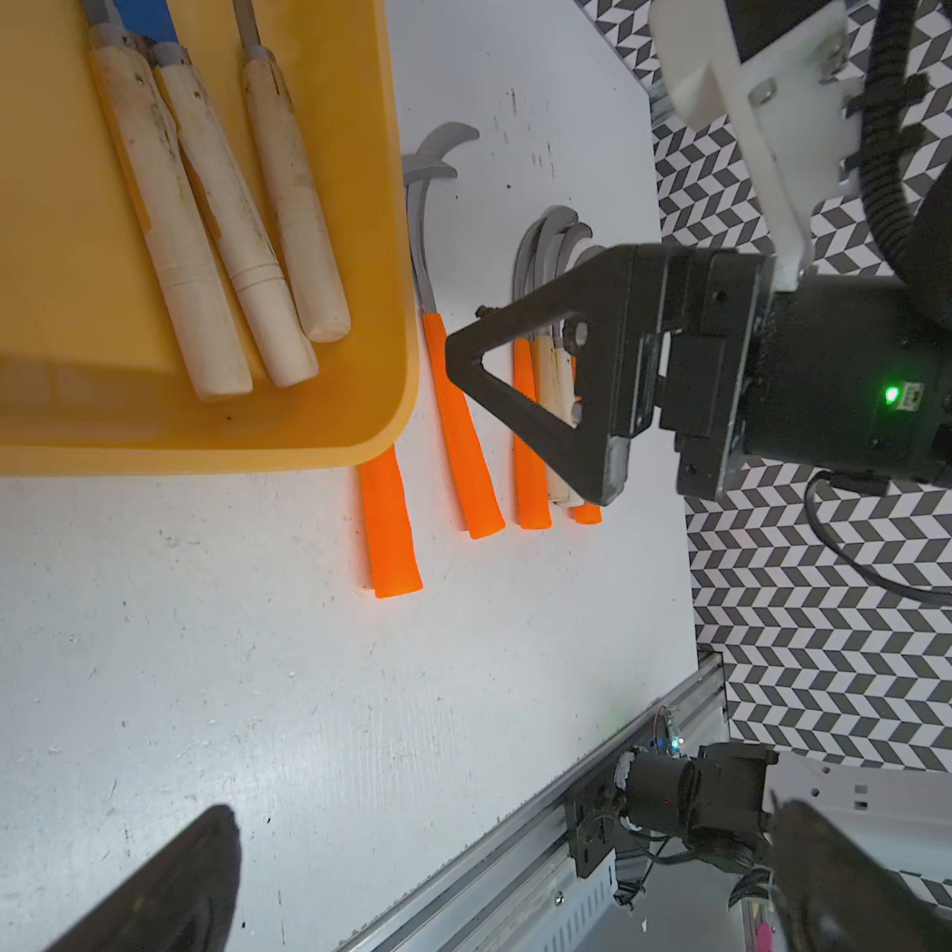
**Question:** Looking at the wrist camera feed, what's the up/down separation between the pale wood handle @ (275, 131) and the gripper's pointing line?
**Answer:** Up by 12.0 centimeters.

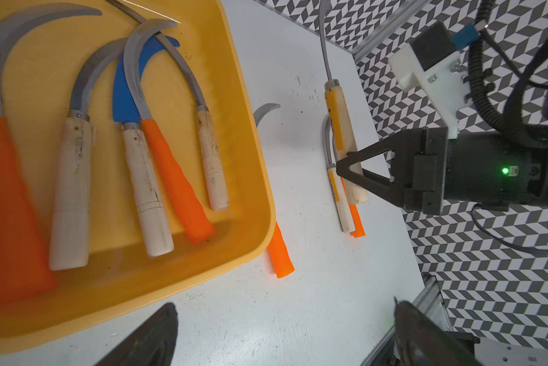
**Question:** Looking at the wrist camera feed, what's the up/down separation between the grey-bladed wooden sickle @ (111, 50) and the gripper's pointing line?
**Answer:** Up by 9.7 centimeters.

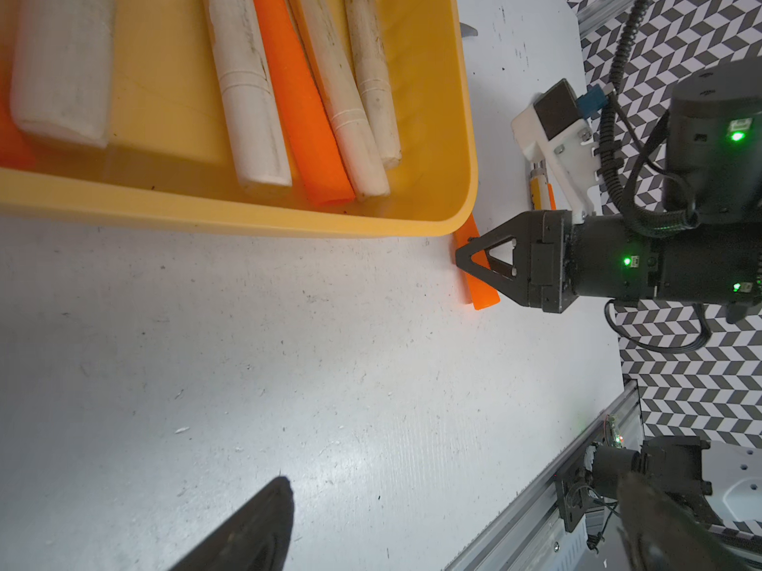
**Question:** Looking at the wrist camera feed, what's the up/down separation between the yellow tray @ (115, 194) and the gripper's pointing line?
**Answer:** Up by 6.9 centimeters.

